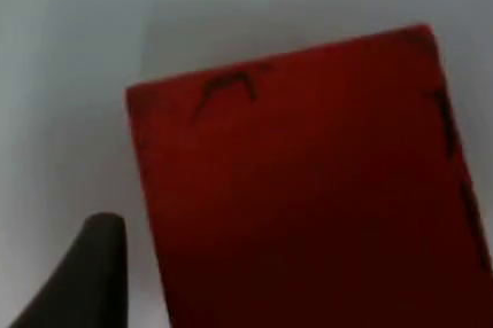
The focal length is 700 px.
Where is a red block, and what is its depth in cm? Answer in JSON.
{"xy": [308, 192], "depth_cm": 10.4}
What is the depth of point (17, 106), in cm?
15.6
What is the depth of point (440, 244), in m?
0.10
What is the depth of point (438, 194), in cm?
10.3
